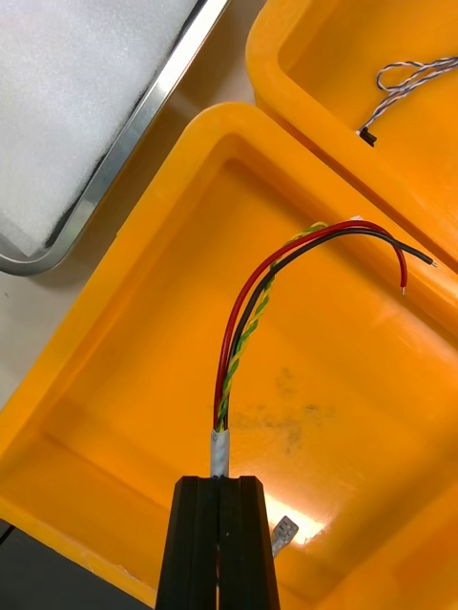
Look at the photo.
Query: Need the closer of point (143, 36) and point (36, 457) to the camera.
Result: Point (143, 36)
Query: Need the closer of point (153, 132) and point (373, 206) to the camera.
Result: Point (373, 206)
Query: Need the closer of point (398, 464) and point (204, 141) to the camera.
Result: Point (204, 141)
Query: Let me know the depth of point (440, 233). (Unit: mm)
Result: About 192 millimetres
